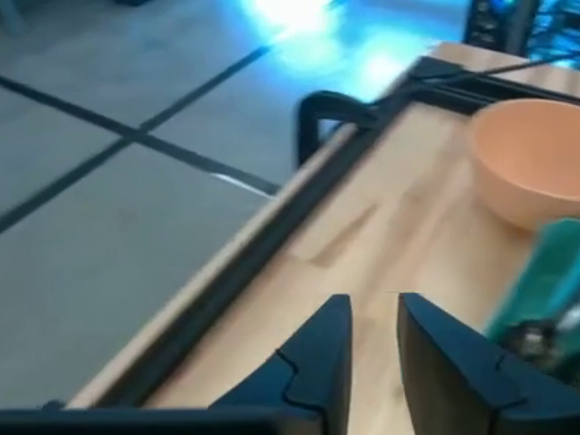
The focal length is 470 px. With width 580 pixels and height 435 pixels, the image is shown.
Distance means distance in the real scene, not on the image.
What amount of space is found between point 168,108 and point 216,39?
2.656 ft

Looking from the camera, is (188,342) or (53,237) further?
(53,237)

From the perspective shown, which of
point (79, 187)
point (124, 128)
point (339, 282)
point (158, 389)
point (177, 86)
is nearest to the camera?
point (158, 389)

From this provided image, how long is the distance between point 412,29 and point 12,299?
2.60 meters

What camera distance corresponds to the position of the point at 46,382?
1310mm

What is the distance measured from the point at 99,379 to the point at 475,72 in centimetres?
54.9

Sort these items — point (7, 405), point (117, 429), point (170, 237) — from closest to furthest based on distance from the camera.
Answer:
point (117, 429) < point (7, 405) < point (170, 237)

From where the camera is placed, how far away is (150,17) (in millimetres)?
3205

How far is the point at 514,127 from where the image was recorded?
433mm

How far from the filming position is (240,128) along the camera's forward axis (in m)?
2.18

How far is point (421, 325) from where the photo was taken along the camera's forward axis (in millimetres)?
84

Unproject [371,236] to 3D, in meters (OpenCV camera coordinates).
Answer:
(0.075, 0.017, 0.420)

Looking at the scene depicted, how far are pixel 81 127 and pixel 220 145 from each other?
2.249 ft

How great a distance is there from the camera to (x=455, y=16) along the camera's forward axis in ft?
10.04

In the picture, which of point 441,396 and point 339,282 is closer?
point 441,396

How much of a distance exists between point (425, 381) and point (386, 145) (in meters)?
0.46

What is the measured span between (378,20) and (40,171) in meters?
2.19

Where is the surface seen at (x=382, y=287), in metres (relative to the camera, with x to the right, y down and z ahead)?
(0.077, 0.058, 0.377)

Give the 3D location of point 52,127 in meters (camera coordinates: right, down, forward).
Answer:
(-1.088, -0.415, 2.273)

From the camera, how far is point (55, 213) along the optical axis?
1825 mm

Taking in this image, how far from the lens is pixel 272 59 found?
2.69 meters

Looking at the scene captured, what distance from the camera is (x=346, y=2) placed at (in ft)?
10.79

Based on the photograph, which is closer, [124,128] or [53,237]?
[53,237]
